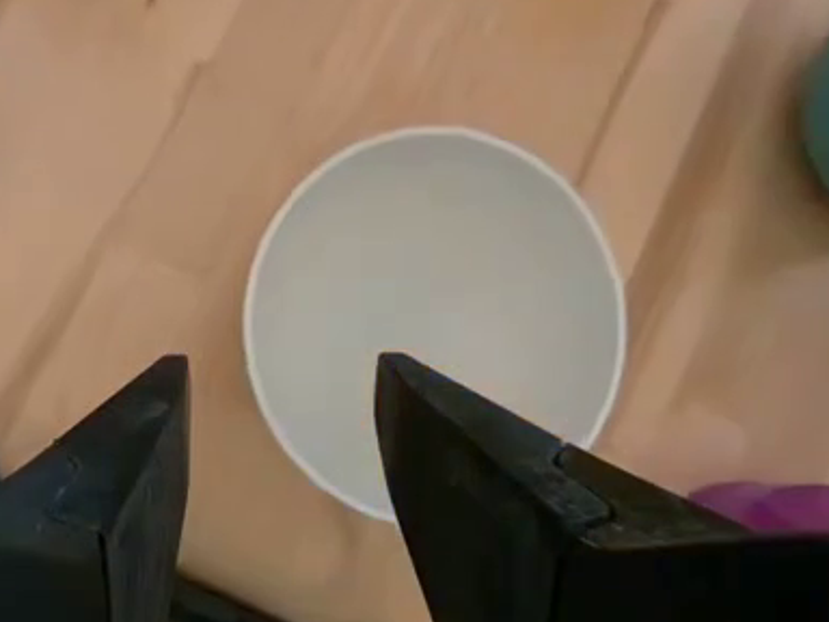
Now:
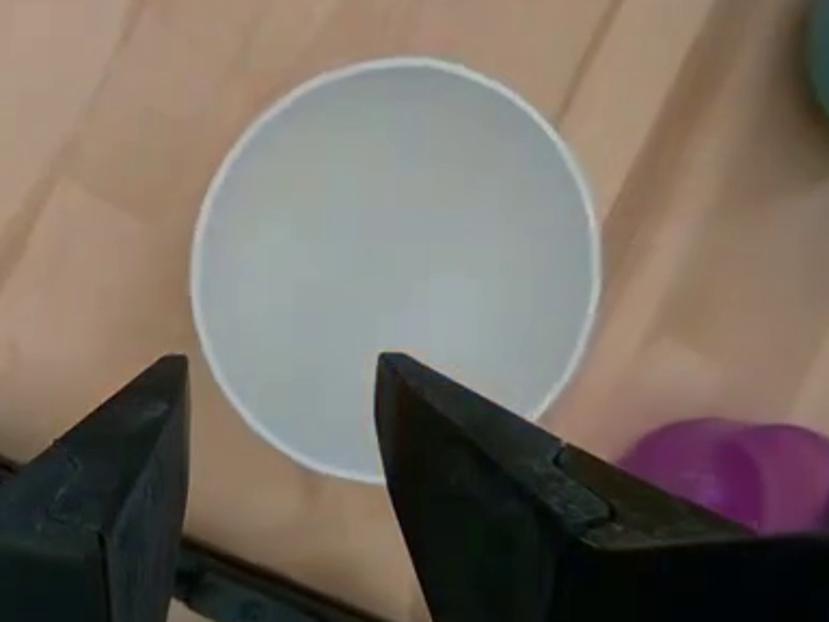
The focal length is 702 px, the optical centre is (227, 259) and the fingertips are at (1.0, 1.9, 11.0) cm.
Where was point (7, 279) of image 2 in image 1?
[61, 334]
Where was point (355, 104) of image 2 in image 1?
[391, 169]
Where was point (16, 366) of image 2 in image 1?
[62, 415]
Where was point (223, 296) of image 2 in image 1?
[274, 348]
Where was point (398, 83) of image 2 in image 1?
[431, 147]
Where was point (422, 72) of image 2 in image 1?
[453, 136]
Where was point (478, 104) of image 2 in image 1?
[505, 167]
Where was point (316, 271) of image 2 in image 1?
[357, 325]
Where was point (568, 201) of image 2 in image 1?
[592, 259]
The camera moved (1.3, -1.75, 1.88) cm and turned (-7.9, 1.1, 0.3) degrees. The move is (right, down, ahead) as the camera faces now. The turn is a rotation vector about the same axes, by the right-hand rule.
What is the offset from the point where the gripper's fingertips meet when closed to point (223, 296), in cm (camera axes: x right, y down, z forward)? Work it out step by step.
Same point in image 1: (274, 348)
Lens distortion: small
Corrected for the turn = (274, 348) rotated by (7.9, -1.1, -0.3) degrees = (260, 250)
Parallax in y = 250 - 296 = -46 px
Pixels from centre = 250 - 259 = -9 px
Depth = (focal length * move down - pixels from centre * move ahead) / parallax = (702 * (-1.75) - (-9) * 1.88) / (-46) = (-1228.5 - (-16.92)) / (-46) = -1211.58 / (-46) = 26.3 cm
Right of the camera = (x - centre x) * depth / focal length = (223 - 227) * 26.3 / 702 = -0.1 cm
Down from the camera = (y - centre y) * depth / focal length = (296 - 259) * 26.3 / 702 = 1.4 cm
Offset = (right, down, depth) - fingertips = (-0.1, 1.4, 26.3) - (1.0, 1.9, 11.0) = (-1.1, -0.5, 15.3) cm
Would closing now pinch that exact spot? no
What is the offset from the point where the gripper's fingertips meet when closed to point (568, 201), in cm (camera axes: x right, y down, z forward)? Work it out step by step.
Same point in image 1: (592, 259)
Lens distortion: small
Corrected for the turn = (592, 259) rotated by (7.9, -1.1, -0.3) degrees = (578, 160)
Parallax in y = 160 - 201 = -41 px
Pixels from centre = 160 - 259 = -99 px
Depth = (focal length * move down - pixels from centre * move ahead) / parallax = (702 * (-1.75) - (-99) * 1.88) / (-41) = (-1228.5 - (-186.12)) / (-41) = -1042.38 / (-41) = 25.4 cm
Right of the camera = (x - centre x) * depth / focal length = (568 - 227) * 25.4 / 702 = 12.3 cm
Down from the camera = (y - centre y) * depth / focal length = (201 - 259) * 25.4 / 702 = -2.1 cm
Offset = (right, down, depth) - fingertips = (12.3, -2.1, 25.4) - (1.0, 1.9, 11.0) = (11.3, -4.0, 14.4) cm
Would closing now pinch that exact spot? no
